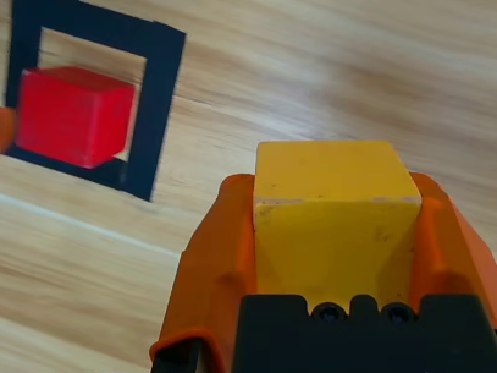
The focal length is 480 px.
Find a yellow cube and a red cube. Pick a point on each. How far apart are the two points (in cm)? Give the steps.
Yellow cube: at (333, 209), depth ≈ 12.2 cm
Red cube: at (72, 115), depth ≈ 23.5 cm
Gap across the image ≈ 12.8 cm
Depth gap = 23.5 − 12.2 = 11.3 cm
Total distance = √(gap across the image² + depth gap²) = √(12.8² + 11.3²) = 17.1 cm
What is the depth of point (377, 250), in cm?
12.8
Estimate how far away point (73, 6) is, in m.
0.262
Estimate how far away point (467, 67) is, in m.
0.244
